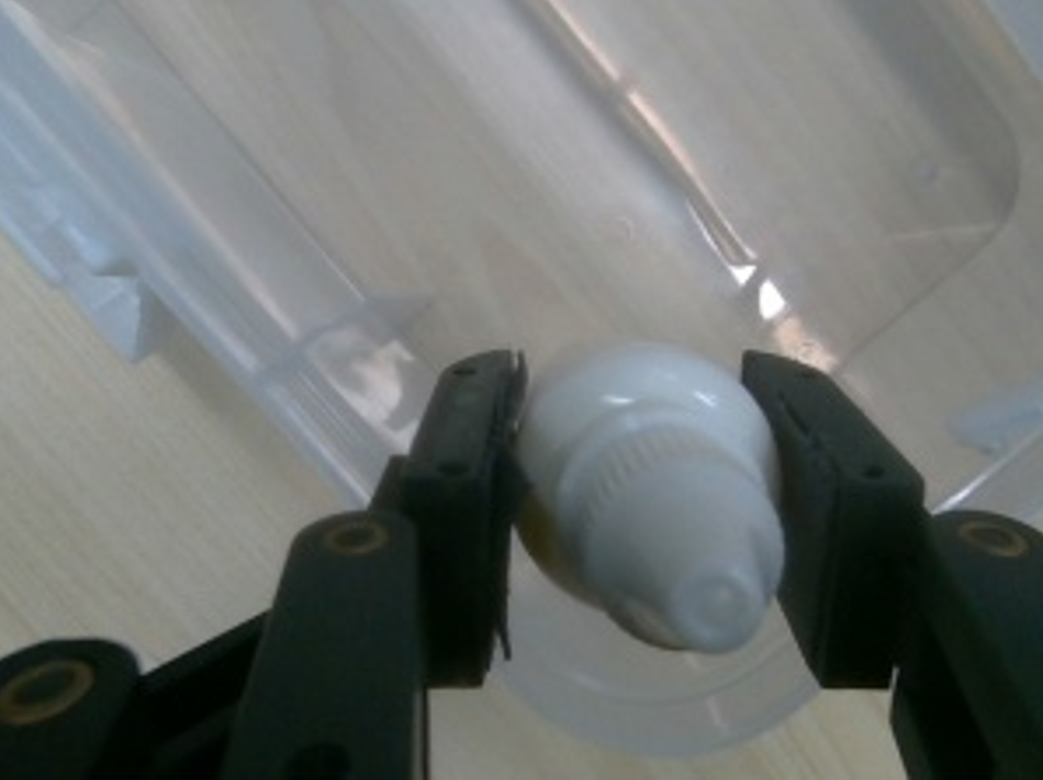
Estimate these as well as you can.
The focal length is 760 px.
breadth of the small white bottle (centimetres): 2.7
depth of the small white bottle (centimetres): 7.2
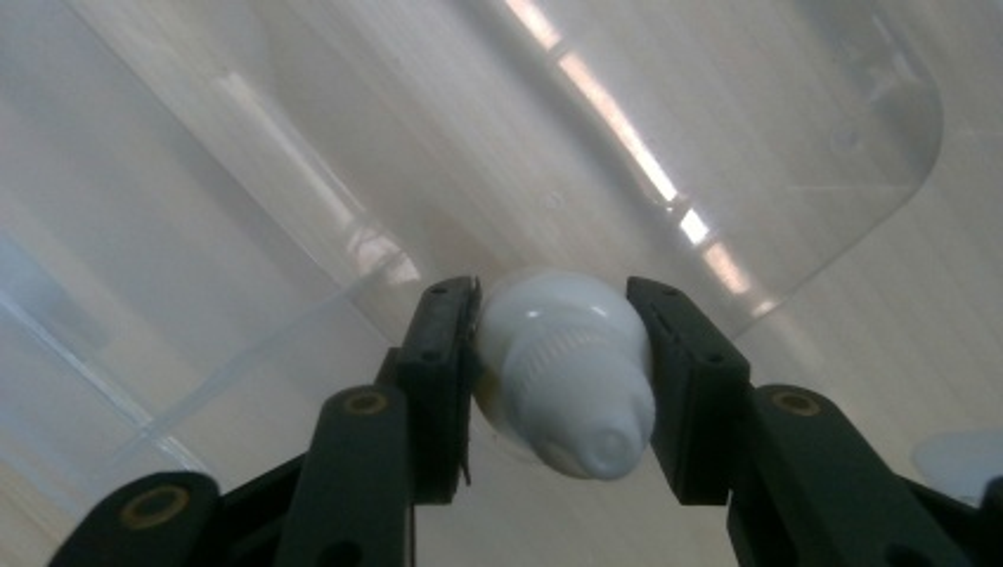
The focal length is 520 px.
depth of the small white bottle (centimetres): 7.2
